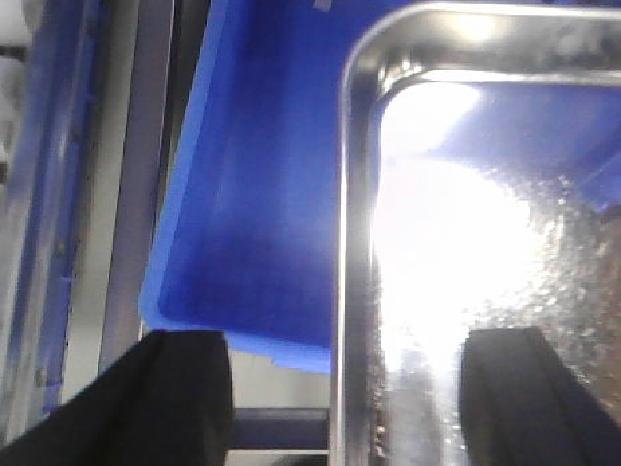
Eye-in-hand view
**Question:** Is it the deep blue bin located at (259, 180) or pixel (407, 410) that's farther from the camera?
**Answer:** The deep blue bin located at (259, 180).

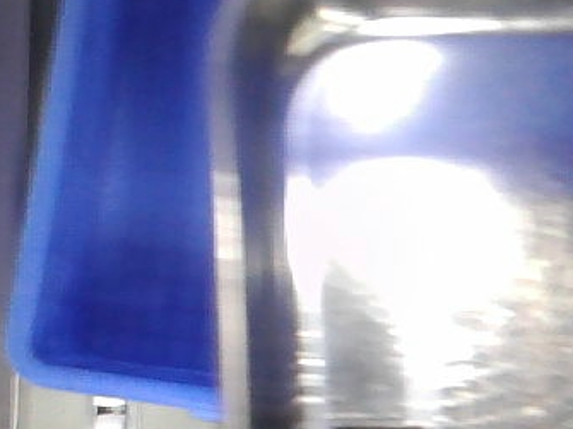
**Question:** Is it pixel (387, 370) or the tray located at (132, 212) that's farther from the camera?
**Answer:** The tray located at (132, 212).

